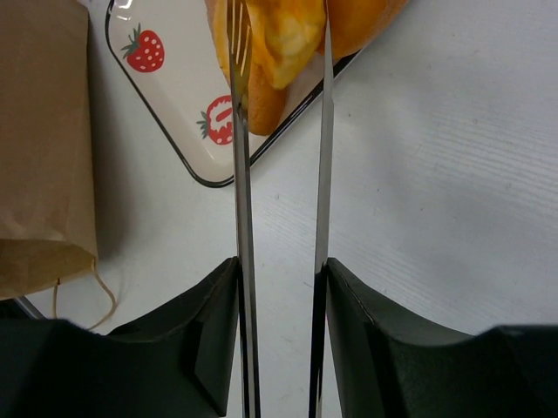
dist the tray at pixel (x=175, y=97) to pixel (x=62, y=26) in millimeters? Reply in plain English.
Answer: From the tray at pixel (x=175, y=97) to pixel (x=62, y=26) it is 165 millimetres.
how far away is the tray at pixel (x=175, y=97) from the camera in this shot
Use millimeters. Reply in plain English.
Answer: The camera is separated from the tray at pixel (x=175, y=97) by 355 millimetres.
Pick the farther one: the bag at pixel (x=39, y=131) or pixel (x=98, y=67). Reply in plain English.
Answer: Of the bag at pixel (x=39, y=131) and pixel (x=98, y=67), the one farther from the camera is pixel (x=98, y=67).
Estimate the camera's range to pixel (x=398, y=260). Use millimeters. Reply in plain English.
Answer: The estimated depth of pixel (x=398, y=260) from the camera is 260 millimetres.
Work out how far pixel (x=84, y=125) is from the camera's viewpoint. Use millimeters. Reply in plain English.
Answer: Seen from the camera, pixel (x=84, y=125) lies at a depth of 376 millimetres.
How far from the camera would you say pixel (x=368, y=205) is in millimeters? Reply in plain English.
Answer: The distance from the camera to pixel (x=368, y=205) comes out to 269 millimetres.
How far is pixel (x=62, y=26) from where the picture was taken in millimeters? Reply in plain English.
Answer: The distance from the camera to pixel (x=62, y=26) is 380 millimetres.
